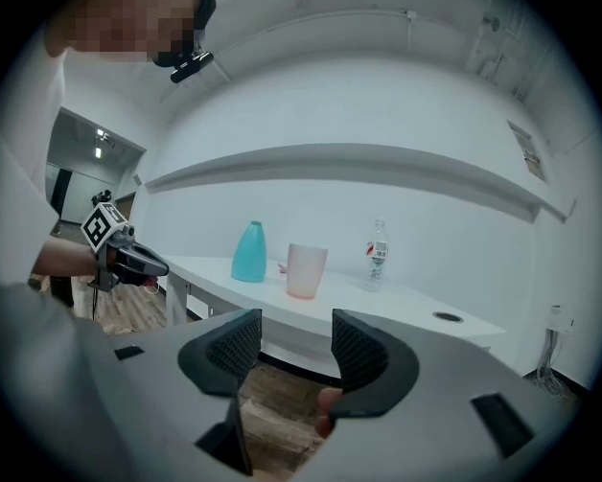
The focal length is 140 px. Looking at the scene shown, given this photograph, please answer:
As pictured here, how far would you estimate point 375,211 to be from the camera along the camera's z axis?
2.524 feet

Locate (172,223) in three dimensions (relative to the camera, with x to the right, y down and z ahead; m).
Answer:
(-1.585, -0.209, 1.417)

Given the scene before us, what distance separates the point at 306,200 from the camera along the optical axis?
90.3 centimetres

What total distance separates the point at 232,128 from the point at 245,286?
1446 mm

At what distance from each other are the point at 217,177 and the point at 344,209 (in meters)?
1.216

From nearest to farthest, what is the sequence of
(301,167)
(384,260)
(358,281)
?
(384,260) → (358,281) → (301,167)

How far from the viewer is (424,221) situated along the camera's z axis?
0.678 m

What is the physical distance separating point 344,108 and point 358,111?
100 mm

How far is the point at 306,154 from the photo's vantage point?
34.61 inches

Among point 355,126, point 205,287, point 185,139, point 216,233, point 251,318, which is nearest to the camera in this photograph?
point 251,318

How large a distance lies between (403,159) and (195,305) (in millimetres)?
2012

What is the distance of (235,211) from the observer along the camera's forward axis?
1.084 m

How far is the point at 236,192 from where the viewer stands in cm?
110.7

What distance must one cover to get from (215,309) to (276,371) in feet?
3.046

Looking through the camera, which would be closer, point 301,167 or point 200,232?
point 301,167

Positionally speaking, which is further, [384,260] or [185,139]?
[185,139]

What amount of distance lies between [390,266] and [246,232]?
29.33 inches

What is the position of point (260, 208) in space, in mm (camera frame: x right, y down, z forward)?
(-294, -236, 1009)

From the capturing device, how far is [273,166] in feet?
3.339

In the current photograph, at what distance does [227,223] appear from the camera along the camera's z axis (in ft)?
3.600

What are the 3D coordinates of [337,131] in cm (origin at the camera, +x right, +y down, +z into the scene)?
(22.4, -65.0, 73.0)

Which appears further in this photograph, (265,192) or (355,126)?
(265,192)

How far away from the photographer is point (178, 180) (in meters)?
1.494
